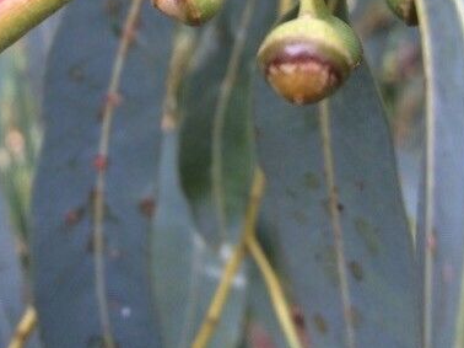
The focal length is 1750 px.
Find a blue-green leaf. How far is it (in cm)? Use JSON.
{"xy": [339, 217], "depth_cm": 25.9}
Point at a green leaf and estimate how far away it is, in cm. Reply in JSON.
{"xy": [446, 159], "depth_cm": 17.6}
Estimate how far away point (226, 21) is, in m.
0.39
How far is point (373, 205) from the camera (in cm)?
25.2
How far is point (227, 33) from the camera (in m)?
0.38
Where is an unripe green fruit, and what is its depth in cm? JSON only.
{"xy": [308, 57], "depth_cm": 19.6}
